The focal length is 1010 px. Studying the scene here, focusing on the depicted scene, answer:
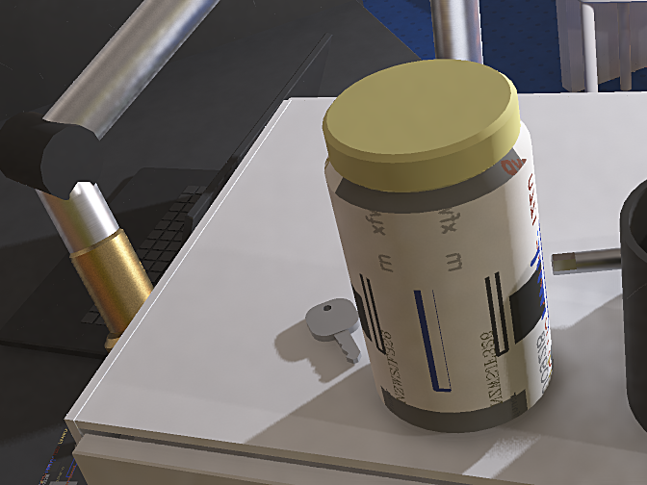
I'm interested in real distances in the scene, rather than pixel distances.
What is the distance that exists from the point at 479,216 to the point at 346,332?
0.451 feet

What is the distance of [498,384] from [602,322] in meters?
0.078

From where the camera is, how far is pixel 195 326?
48.7 cm

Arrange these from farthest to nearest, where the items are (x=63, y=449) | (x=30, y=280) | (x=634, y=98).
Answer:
1. (x=30, y=280)
2. (x=63, y=449)
3. (x=634, y=98)

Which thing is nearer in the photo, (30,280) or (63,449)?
(63,449)

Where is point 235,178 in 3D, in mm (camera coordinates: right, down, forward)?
(-51, -37, 589)

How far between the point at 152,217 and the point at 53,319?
0.194 m

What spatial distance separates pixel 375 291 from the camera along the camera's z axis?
1.192 ft

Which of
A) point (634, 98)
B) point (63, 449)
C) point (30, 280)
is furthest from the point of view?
point (30, 280)

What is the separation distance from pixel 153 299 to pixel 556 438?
0.715 ft

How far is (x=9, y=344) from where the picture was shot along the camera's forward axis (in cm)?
111.2

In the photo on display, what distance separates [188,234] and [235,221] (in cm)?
34.6

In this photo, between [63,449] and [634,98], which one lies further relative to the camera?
[63,449]

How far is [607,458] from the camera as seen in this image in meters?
0.376

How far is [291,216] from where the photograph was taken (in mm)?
546

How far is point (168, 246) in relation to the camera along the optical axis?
1190mm

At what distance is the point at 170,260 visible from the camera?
116.6 cm

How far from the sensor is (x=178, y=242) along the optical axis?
1.190 m

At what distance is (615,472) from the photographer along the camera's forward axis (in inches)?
14.58

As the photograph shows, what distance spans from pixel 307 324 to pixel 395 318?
10.7 centimetres

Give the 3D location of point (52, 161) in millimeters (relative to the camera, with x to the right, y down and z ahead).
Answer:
(-188, -56, 694)

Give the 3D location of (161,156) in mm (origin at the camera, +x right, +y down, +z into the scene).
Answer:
(-225, -119, 1395)
